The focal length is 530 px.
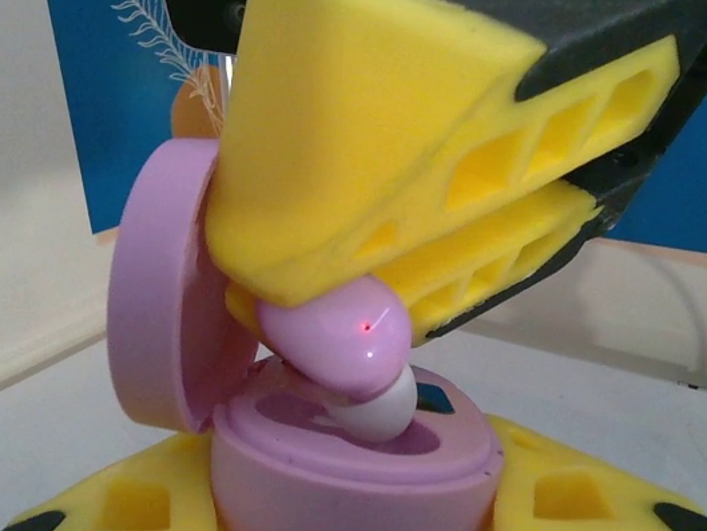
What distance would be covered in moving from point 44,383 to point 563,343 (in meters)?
0.62

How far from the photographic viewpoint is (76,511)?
2.40 inches

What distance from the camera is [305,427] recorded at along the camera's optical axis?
62 mm

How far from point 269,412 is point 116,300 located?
2.3cm

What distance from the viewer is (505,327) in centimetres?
72.5

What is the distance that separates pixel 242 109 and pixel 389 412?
0.04 metres

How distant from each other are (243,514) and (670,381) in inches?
24.67

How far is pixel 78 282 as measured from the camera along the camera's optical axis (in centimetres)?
63.7

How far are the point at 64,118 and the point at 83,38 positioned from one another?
0.310 feet

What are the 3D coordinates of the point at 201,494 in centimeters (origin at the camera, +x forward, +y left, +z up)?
(6.4, 1.8, -2.8)

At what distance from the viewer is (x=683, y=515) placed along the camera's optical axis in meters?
0.06

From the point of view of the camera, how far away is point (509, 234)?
80 mm

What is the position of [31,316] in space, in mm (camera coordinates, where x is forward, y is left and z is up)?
(592, 367, -58)

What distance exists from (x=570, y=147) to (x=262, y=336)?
0.04 meters

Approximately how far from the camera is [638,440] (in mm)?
481

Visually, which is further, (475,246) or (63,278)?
(63,278)

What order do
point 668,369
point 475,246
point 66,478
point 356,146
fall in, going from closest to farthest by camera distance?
point 356,146, point 475,246, point 66,478, point 668,369

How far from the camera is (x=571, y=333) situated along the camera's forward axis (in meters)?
0.68

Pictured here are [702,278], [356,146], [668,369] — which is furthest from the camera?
[668,369]

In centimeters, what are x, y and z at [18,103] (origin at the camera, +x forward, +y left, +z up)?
(54.0, 35.2, 16.9)

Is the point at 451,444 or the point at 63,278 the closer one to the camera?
the point at 451,444

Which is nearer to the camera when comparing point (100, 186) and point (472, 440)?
point (472, 440)

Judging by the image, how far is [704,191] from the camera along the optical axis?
55.8 cm
